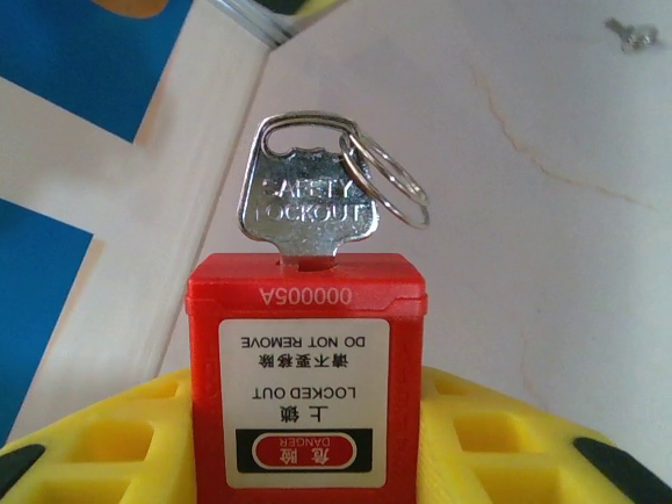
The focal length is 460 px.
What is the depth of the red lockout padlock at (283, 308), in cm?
7.2
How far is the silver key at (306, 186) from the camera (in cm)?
8.2
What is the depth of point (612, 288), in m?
0.21
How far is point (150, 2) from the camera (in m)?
0.61
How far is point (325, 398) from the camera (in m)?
0.07
